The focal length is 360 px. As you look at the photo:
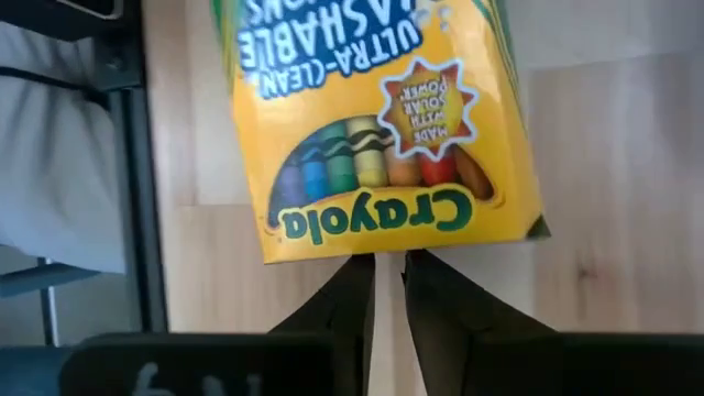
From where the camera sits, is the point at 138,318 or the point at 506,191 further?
the point at 138,318

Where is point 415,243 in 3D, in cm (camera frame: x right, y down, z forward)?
(1.3, 1.0, 8.0)

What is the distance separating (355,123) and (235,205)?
0.239ft

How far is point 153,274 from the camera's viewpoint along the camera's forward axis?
0.486ft

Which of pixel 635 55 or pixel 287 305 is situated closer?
pixel 635 55

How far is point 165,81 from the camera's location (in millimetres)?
141

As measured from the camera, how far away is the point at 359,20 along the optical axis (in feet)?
0.25

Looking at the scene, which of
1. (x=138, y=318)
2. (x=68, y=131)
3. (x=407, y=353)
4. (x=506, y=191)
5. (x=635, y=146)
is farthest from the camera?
(x=68, y=131)

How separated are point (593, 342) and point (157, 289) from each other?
0.516 feet

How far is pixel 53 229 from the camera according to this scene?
0.42 m

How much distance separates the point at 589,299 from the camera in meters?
0.10

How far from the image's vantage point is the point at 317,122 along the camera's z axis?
0.08 m

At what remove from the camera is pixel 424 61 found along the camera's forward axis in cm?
7.5

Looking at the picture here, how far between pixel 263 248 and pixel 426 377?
5.1cm

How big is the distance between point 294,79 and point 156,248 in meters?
0.10

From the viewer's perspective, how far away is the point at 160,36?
14.1 centimetres

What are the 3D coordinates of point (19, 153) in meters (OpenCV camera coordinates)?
(-0.408, -0.056, 0.426)

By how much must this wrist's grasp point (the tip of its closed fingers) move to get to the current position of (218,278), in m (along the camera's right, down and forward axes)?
(-0.064, 0.012, 0.029)

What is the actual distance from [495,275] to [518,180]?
4.3 centimetres

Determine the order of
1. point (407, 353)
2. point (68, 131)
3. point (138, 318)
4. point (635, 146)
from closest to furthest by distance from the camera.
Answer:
point (635, 146) < point (407, 353) < point (138, 318) < point (68, 131)

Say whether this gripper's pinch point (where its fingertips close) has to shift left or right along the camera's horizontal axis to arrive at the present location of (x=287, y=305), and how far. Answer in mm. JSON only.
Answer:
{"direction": "left", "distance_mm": 36}

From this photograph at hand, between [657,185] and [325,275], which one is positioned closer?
[657,185]

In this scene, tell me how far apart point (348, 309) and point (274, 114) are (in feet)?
0.16

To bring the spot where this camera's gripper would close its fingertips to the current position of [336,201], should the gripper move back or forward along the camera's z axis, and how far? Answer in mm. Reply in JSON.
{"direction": "back", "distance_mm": 26}

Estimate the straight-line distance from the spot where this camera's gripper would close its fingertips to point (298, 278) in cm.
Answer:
3.8

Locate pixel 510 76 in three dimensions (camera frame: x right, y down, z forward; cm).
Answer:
(3.3, -2.7, 7.7)

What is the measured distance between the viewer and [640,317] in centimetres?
9.7
